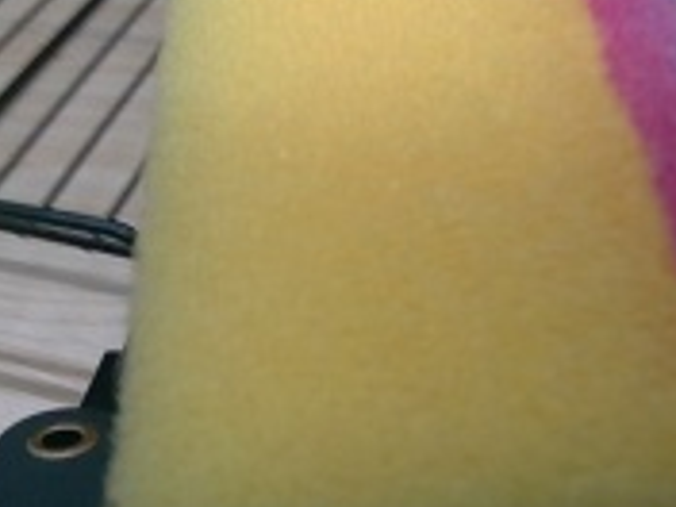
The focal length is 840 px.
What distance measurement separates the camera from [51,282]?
233 millimetres

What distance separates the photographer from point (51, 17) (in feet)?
1.11

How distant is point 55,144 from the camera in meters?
0.28

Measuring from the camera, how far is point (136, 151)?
27.5cm

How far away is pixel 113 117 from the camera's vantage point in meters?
0.29

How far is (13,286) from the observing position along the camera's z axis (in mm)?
232

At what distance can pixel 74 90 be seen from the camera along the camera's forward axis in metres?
0.30
